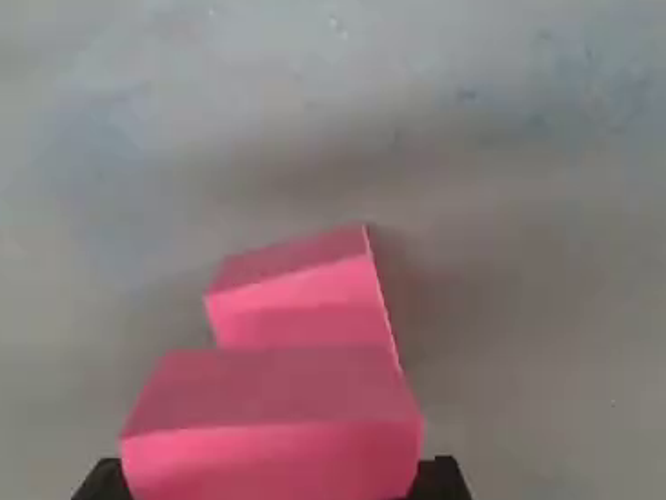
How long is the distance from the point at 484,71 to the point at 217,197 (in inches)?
4.85

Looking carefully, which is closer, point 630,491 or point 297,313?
point 297,313

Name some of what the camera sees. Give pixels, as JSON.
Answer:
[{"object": "block", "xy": [284, 420]}]

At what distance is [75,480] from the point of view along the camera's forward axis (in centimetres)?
33.0

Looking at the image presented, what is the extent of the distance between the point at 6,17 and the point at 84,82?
40 mm

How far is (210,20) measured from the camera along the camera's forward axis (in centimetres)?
28.5

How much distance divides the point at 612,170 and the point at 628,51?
0.049m

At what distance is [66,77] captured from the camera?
0.289 m

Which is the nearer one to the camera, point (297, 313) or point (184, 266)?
point (297, 313)

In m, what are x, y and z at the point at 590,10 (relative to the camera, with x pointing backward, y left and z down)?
(-0.286, -0.104, -0.097)

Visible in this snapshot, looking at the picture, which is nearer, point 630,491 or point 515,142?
point 515,142

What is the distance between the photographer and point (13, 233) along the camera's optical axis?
303 millimetres

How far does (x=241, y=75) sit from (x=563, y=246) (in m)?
0.156

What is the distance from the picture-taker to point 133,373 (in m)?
0.318

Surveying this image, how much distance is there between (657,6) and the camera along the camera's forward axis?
11.28 inches

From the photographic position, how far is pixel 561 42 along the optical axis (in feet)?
0.948

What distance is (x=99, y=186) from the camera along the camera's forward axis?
0.982 feet

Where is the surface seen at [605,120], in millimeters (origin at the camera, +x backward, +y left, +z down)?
(-296, -114, -54)
